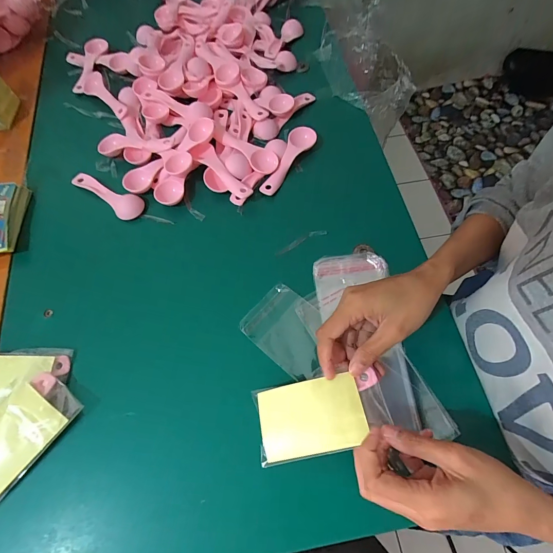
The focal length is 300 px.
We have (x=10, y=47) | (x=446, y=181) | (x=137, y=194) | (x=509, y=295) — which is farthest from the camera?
(x=446, y=181)

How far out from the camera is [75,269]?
355 mm

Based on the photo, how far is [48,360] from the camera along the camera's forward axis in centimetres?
30.2

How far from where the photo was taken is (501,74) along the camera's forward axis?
1397mm

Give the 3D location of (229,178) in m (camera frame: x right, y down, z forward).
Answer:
(-0.058, -0.120, 0.390)

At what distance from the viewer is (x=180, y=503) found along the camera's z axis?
254 millimetres

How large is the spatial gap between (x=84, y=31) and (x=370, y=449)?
0.842 m

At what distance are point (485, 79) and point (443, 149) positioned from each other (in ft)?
1.091

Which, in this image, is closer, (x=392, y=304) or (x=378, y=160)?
(x=392, y=304)

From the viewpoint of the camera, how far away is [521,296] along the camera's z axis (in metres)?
0.230

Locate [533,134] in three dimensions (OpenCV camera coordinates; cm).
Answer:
(112.9, -61.5, 139.3)

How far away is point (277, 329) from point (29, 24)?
63.1 cm

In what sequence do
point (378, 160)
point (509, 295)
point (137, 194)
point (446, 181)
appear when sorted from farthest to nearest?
point (446, 181) > point (378, 160) > point (137, 194) > point (509, 295)

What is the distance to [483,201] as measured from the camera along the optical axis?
1.098 feet

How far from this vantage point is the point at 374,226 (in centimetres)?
49.2

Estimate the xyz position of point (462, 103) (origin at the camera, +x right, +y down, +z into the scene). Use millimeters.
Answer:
(863, -790, 1478)

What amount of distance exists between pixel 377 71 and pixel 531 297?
43.5 centimetres

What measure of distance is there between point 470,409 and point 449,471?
10.0 cm

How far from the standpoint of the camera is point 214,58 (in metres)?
0.474

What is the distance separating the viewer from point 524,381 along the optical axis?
0.243 m

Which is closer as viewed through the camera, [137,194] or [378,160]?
[137,194]

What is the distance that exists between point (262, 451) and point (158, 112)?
0.456 meters
